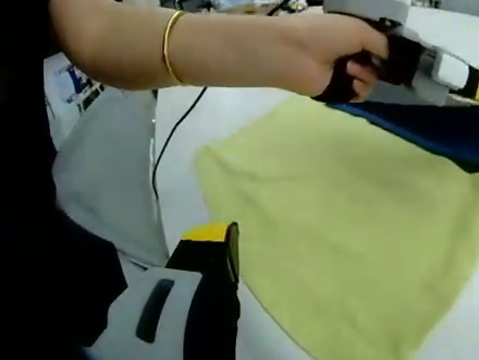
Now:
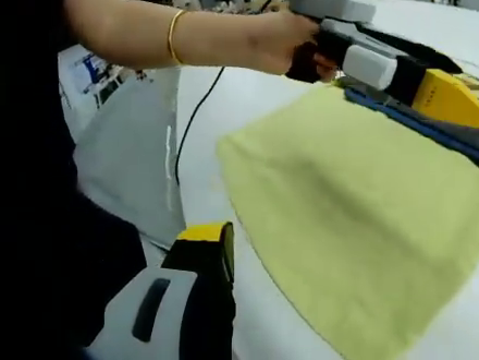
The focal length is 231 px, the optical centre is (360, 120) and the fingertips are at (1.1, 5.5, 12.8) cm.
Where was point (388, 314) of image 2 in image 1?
[380, 329]
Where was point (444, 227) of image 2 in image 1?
[435, 236]
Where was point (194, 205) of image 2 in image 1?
[174, 221]
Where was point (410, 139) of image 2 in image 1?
[395, 145]
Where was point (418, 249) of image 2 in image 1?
[409, 260]
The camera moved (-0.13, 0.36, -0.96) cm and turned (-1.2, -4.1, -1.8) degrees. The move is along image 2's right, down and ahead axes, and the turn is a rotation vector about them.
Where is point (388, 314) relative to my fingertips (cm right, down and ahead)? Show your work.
In image 1: (380, 329)
Lens distortion: too large to triangulate
Depth ~ 12.8 cm
Right of the camera ~ 2.1 cm
Down from the camera ~ 14.6 cm
Offset = (right, down, depth) - fingertips = (2.1, 14.6, 12.8) - (1.1, 5.5, 12.8) = (1.0, 9.1, 0.0) cm
Between the fingers? no
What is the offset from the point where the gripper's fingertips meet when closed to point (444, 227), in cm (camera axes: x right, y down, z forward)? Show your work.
In image 1: (435, 236)
Lens distortion: too large to triangulate
Depth ~ 18.2 cm
Right of the camera ~ 7.5 cm
Down from the camera ~ 9.5 cm
Offset = (right, down, depth) - fingertips = (7.5, 9.5, 18.2) - (1.1, 5.5, 12.8) = (6.4, 4.0, 5.4) cm
Between the fingers? no
